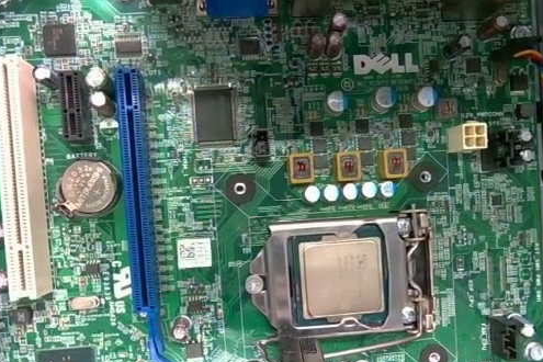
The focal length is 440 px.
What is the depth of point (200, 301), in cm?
17.2
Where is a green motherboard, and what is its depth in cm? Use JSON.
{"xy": [205, 219], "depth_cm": 17.2}
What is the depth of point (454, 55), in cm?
17.3
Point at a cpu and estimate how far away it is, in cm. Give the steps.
Location: (342, 280)
Edge pixels: (301, 279), (382, 275)
Apparent span = sqrt((382 - 301)^2 + (279 - 275)^2) = 81 px
Physical span: about 3.2 cm
Depth = focal length * physical span / apparent span = 440 * 3.2 / 81 = 17.4 cm
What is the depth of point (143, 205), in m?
0.16
